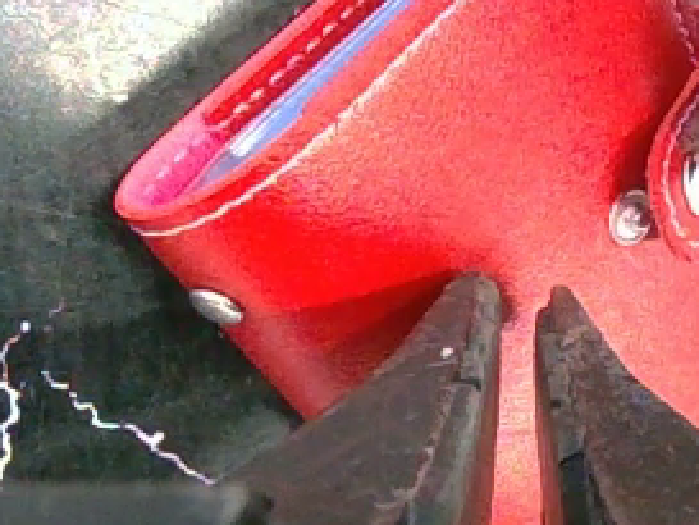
Roughly how far is the spot at (587, 144) from the spot at (254, 390) in the actual scene in centimeters?
=> 5.6
Roughly how far is the spot at (111, 313) from the spot at (39, 239) in the actual scene in centimeters?
=> 1.3
Roughly how far is the spot at (628, 188) from the spot at (72, 8) in the actual scene in centimeters?
=> 8.0
Depth of the spot at (72, 8) from the viewer in centimeters?
=> 12.5
distance camera the spot at (39, 239)
Answer in centimeters.
=> 13.2
Where along the depth axis is the spot at (111, 313), counting from the camera in centimeters?
=> 13.9
How far is the spot at (587, 144) from me, looking through this camera in centimeters?
=> 14.9
